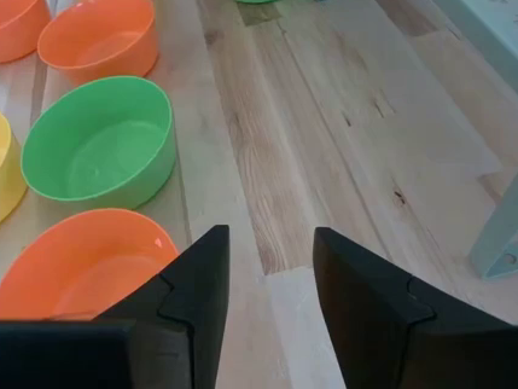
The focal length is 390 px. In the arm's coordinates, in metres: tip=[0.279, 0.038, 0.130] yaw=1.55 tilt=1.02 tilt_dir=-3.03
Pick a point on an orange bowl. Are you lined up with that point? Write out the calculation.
Orange bowl: at (103, 251)
Going straight down, the gripper lands at: (301, 360)
Error right in the image: about -0.126 m
Error up in the image: about 0.069 m
Image right, in the arm's axes = (cos(yaw), sin(yaw)) = (cos(1.55), sin(1.55)) = (0.021, 1.000)
Image up, in the arm's axes = (-sin(yaw), cos(yaw)) = (-1.000, 0.021)
Move = error right * image right + error up * image up = -0.126 * (0.021, 1.000) + 0.069 * (-1.000, 0.021) = (-0.072, -0.125) m
New position = tip + move = (0.279, 0.038) + (-0.072, -0.125) = (0.207, -0.087) m
Length of the move = sqrt((-0.072)^2 + (-0.125)^2) = 0.144 m
Lined up (within 0.02 m)? 0.144 >= 0.02, so no
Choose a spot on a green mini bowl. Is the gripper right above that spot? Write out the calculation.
Green mini bowl: at (100, 147)
Going straight down, the gripper lands at: (301, 360)
Error right in the image: about -0.155 m
Error up in the image: about 0.174 m
Image right, in the arm's axes = (cos(yaw), sin(yaw)) = (cos(1.55), sin(1.55)) = (0.021, 1.000)
Image up, in the arm's axes = (-sin(yaw), cos(yaw)) = (-1.000, 0.021)
Move = error right * image right + error up * image up = -0.155 * (0.021, 1.000) + 0.174 * (-1.000, 0.021) = (-0.177, -0.151) m
New position = tip + move = (0.279, 0.038) + (-0.177, -0.151) = (0.102, -0.113) m
Length of the move = sqrt((-0.177)^2 + (-0.151)^2) = 0.233 m
Lined up (within 0.02 m)? 0.233 >= 0.02, so no
